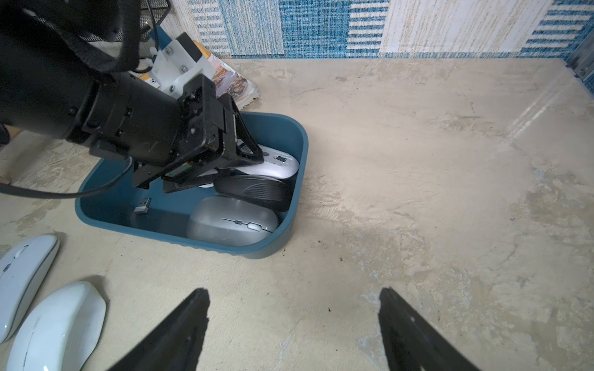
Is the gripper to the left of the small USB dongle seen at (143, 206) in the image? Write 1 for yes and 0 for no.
0
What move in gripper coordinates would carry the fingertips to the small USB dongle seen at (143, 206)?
left: 20.5 cm, then down: 6.3 cm, then forward: 17.4 cm
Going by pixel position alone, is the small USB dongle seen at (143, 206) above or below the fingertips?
above
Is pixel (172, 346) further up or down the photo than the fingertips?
down
